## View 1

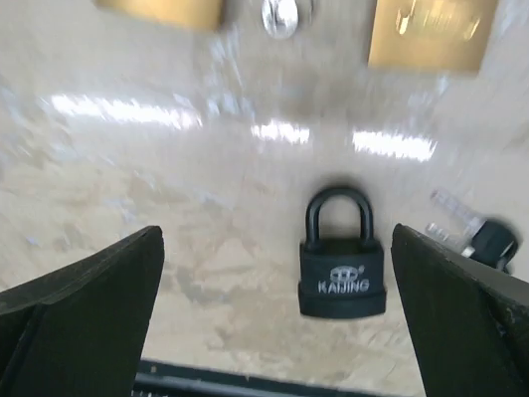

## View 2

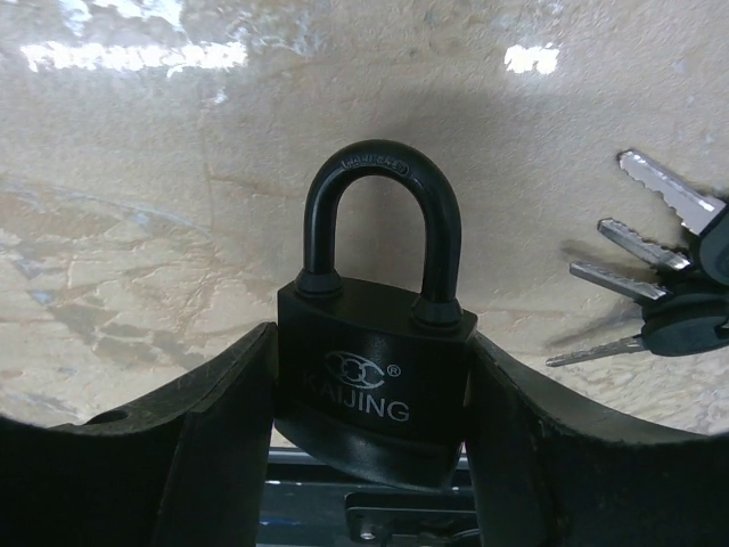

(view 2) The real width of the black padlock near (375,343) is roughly 5.3 centimetres.
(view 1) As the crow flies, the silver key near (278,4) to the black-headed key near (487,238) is 18.5 centimetres.
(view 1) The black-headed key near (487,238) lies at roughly 24.1 centimetres from the camera.
